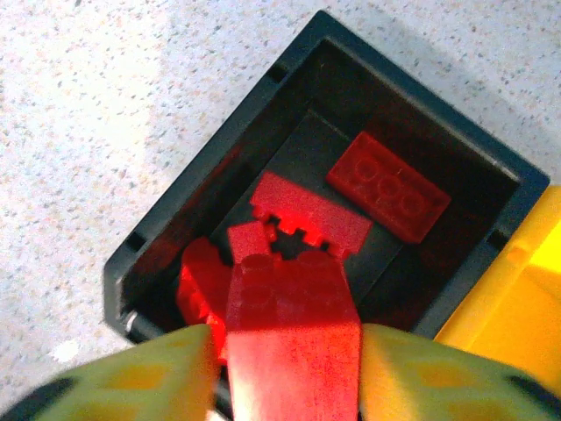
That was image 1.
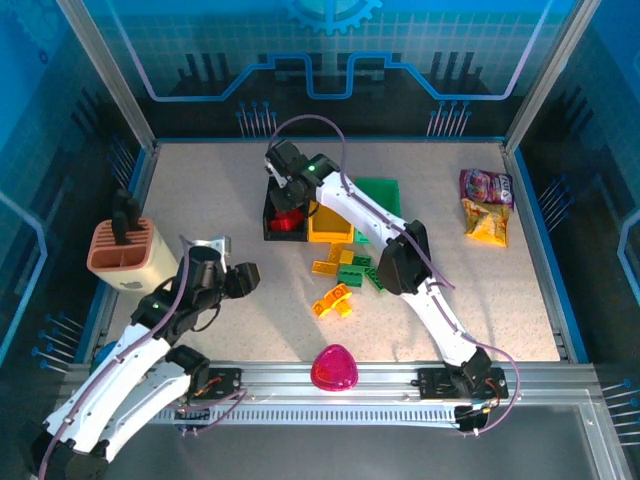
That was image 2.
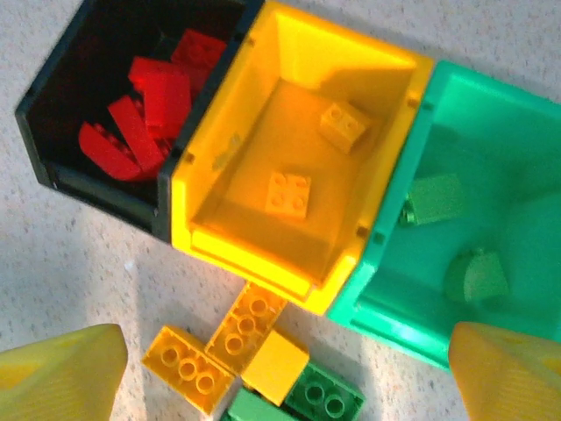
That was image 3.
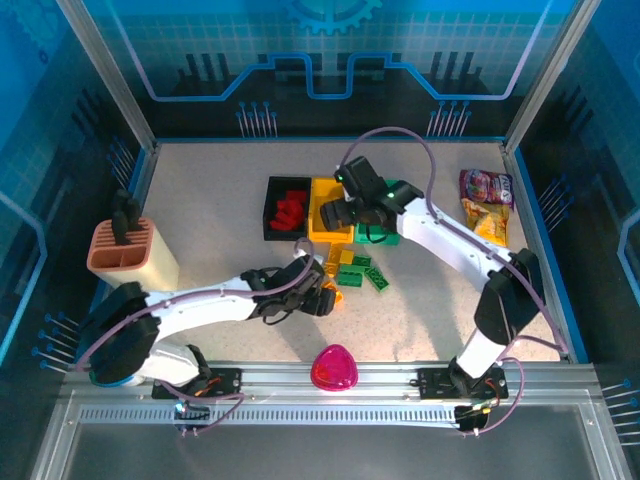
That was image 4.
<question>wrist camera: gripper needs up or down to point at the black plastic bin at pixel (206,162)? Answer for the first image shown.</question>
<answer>Up</answer>
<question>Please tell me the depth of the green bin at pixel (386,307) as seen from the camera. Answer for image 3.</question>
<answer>22.6 cm</answer>
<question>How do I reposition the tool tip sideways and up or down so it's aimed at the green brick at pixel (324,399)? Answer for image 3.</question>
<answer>Right by 2.8 cm and down by 15.0 cm</answer>
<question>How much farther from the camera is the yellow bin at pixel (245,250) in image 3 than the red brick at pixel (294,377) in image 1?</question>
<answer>15.4 cm</answer>
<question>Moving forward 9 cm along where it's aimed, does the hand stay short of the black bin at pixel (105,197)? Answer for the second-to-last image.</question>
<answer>Yes</answer>
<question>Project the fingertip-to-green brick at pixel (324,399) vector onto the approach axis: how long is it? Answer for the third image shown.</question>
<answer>8.9 cm</answer>
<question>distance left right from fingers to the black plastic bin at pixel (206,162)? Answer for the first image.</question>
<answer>Left by 3.2 cm</answer>
